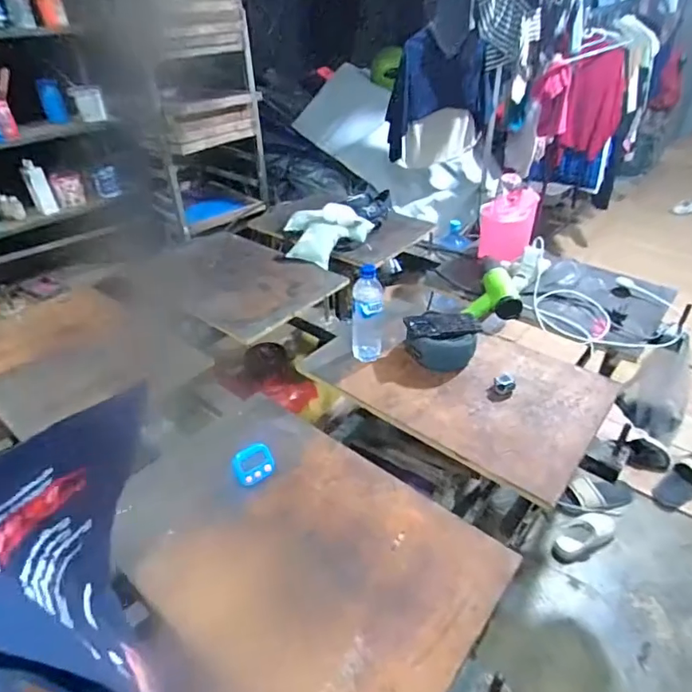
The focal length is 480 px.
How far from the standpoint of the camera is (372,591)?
697 mm

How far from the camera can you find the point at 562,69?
2278 mm

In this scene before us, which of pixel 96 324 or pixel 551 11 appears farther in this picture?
pixel 551 11

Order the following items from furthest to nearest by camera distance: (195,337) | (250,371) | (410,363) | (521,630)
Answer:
(250,371), (521,630), (195,337), (410,363)

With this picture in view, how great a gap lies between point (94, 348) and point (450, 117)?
1991mm

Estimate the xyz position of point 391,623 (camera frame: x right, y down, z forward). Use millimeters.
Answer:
(63, 381, 663)

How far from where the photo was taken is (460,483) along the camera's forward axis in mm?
1534

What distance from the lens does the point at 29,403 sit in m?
1.058

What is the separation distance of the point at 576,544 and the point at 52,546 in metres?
1.682

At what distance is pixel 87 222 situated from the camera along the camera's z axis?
251.2 cm

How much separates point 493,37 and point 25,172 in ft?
7.200

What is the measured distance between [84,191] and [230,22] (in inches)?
42.93

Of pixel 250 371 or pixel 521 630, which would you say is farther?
pixel 250 371

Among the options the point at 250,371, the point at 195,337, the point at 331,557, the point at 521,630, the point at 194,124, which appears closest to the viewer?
the point at 331,557

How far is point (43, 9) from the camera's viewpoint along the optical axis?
2.090 metres

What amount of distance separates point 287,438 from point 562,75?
7.466 feet

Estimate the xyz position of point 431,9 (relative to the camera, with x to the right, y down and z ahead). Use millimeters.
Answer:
(415, -1629, 2347)

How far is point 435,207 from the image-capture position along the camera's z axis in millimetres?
2755

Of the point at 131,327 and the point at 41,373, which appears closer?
the point at 41,373

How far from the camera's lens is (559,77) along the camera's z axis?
7.301ft

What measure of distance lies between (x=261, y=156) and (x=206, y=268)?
1437mm

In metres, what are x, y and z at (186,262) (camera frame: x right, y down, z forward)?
(-0.535, -0.280, 1.627)

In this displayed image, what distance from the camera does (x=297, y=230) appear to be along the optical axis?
5.611 feet
